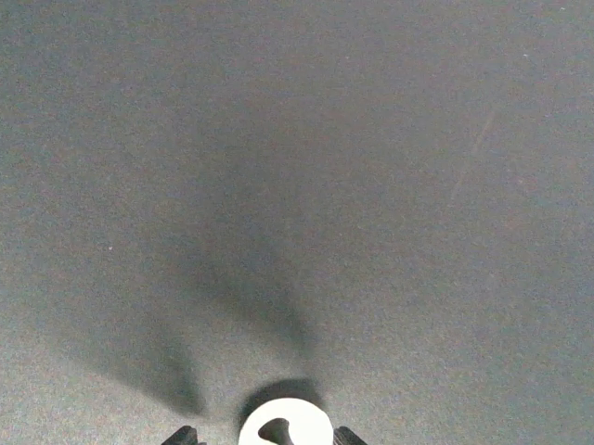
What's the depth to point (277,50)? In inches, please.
4.9 inches

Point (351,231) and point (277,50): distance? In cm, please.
6.0 centimeters

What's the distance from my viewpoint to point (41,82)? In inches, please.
4.3 inches

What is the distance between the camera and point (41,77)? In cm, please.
10.9 centimeters

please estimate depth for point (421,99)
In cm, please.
13.4 centimeters

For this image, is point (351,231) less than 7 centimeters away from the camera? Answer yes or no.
no

